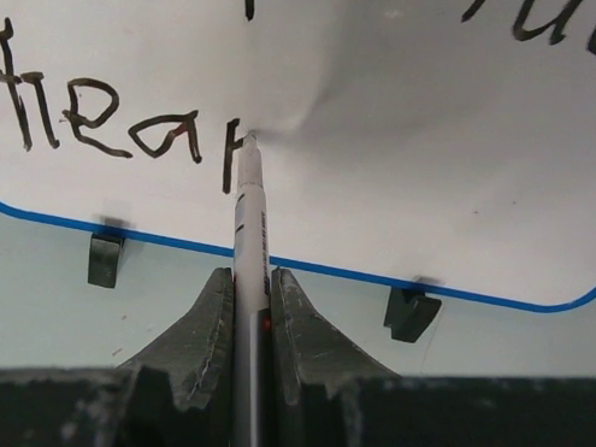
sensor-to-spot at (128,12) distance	6.2 inches
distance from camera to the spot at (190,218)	8.9 inches
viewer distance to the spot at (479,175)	8.2 inches
